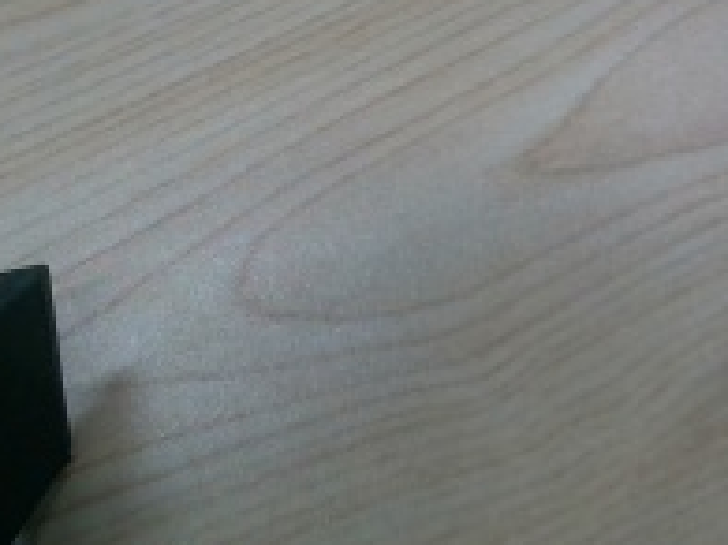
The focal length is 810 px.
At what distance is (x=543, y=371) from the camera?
10.0 centimetres

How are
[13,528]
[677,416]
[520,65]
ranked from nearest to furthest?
[13,528]
[677,416]
[520,65]

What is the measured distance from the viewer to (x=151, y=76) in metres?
0.12

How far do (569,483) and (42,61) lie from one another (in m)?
0.10

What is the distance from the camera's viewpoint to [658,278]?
0.10m

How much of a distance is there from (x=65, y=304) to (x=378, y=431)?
44 mm

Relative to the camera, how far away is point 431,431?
9.7 cm

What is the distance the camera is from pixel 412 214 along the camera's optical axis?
0.11 m

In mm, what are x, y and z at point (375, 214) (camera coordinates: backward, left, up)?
(-110, -2, 8)

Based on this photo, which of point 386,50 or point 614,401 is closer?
point 614,401

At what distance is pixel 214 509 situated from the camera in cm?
9.4

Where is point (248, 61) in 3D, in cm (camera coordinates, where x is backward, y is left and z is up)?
(-12.2, 1.7, 3.2)

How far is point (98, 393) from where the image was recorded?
100mm

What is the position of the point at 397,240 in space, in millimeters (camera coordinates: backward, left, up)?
(-108, -5, 4)

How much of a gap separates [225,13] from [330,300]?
0.05 m

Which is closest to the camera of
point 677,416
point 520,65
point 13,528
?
point 13,528

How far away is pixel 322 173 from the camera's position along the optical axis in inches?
4.46

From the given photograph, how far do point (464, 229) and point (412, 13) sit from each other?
0.04 metres

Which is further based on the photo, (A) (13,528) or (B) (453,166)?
(B) (453,166)

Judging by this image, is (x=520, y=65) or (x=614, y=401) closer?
(x=614, y=401)

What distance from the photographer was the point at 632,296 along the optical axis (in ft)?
0.34

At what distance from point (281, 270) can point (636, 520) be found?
5.3 cm

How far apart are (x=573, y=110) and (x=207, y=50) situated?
5.5cm
